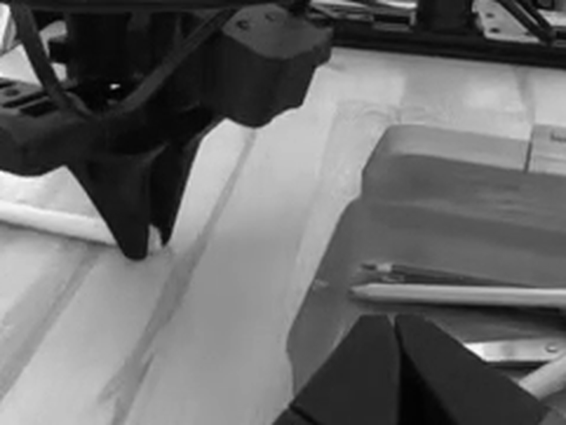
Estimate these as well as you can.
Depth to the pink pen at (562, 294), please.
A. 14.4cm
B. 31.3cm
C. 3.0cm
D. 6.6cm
B. 31.3cm
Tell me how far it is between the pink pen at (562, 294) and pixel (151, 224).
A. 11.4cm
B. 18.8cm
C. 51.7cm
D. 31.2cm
B. 18.8cm
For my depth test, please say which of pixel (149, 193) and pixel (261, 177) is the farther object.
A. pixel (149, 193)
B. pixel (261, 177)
B. pixel (261, 177)
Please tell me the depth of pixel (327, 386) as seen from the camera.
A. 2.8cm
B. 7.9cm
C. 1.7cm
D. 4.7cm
B. 7.9cm
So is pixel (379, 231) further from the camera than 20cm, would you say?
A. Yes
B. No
A. Yes
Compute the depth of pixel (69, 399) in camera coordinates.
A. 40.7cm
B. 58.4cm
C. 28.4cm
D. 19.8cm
C. 28.4cm
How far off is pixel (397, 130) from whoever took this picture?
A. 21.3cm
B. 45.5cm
B. 45.5cm
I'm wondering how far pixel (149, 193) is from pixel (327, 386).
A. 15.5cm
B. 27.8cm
B. 27.8cm
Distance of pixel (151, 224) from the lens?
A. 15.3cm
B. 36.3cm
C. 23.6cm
B. 36.3cm
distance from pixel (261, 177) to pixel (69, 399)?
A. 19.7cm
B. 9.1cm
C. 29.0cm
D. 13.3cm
A. 19.7cm
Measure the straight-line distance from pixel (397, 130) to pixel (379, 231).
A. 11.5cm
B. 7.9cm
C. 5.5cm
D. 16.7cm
A. 11.5cm
